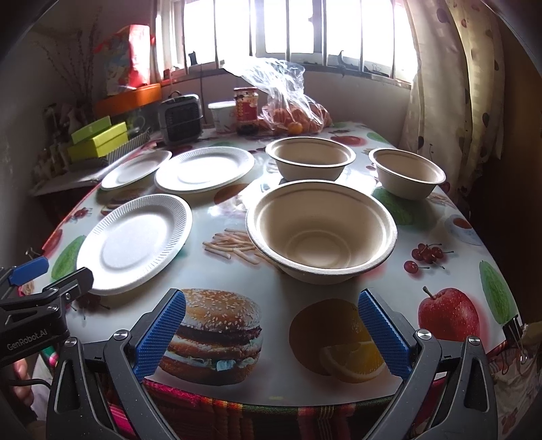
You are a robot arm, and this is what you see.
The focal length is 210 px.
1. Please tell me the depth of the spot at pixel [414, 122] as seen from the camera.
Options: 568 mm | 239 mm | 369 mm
568 mm
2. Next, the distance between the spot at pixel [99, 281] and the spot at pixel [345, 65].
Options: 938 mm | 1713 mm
938 mm
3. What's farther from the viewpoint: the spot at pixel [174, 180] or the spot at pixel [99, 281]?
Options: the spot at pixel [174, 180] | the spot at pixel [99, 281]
the spot at pixel [174, 180]
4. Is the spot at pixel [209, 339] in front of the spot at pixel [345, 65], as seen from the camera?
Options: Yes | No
Yes
